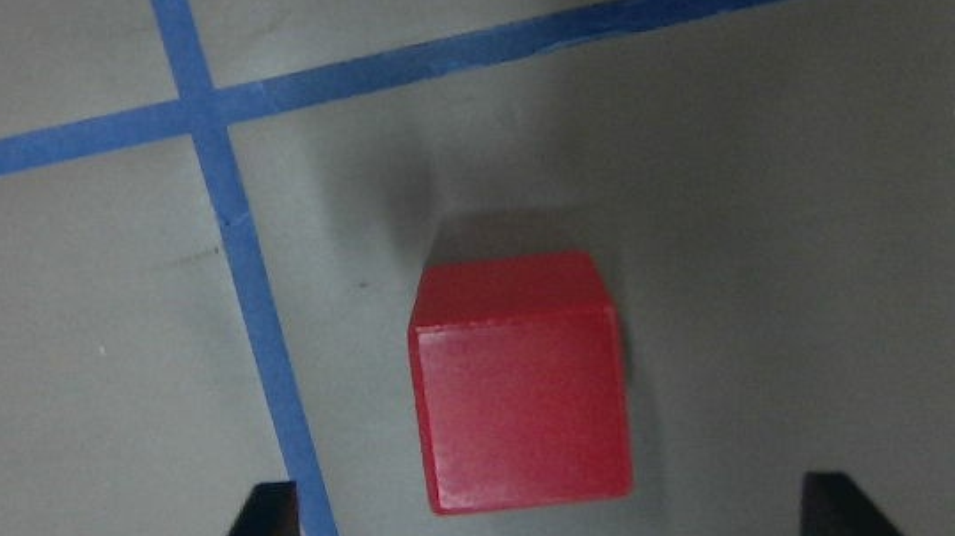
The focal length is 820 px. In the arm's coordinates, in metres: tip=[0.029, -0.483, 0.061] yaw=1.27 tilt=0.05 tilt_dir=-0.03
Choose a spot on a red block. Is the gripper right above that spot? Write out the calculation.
Red block: pixel (513, 338)
Where the gripper would land: (532, 423)
Error right in the image ≈ -0.004 m
Error up in the image ≈ 0.021 m
Image right, in the arm's axes = (cos(yaw), sin(yaw)) = (cos(1.27), sin(1.27)) = (0.296, 0.955)
Image up, in the arm's axes = (-sin(yaw), cos(yaw)) = (-0.955, 0.296)
Move = error right × image right + error up × image up = -0.004 × (0.296, 0.955) + 0.021 × (-0.955, 0.296) = (-0.021, 0.002) m
New position = tip + move = (0.029, -0.483) + (-0.021, 0.002) = (0.008, -0.481) m
Distance to move = √((-0.021)² + 0.002²) = 0.021 m
Lined up (within 0.02 m)? 0.021 ≥ 0.02, so no
